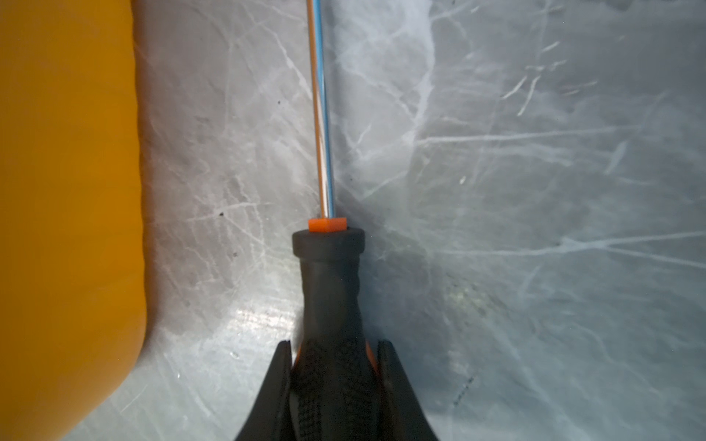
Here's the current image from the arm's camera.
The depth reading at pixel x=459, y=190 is 9 cm.
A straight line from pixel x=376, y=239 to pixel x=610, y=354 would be 9 cm long.
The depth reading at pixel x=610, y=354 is 9 cm.
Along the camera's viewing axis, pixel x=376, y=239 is 10 cm out.
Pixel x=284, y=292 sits 10 cm from the camera.
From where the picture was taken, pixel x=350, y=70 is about 9 cm away.
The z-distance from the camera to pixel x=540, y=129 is 9 cm.
